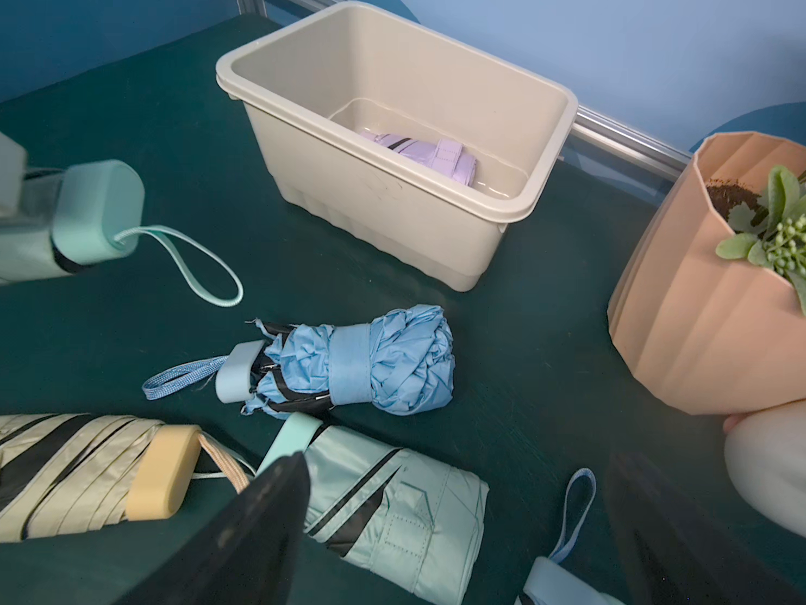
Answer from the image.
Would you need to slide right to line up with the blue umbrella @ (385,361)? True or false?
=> False
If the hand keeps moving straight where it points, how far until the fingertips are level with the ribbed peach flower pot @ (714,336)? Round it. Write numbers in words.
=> Seventeen centimetres
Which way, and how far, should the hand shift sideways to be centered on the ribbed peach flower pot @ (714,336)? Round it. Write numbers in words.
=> Right by twenty centimetres
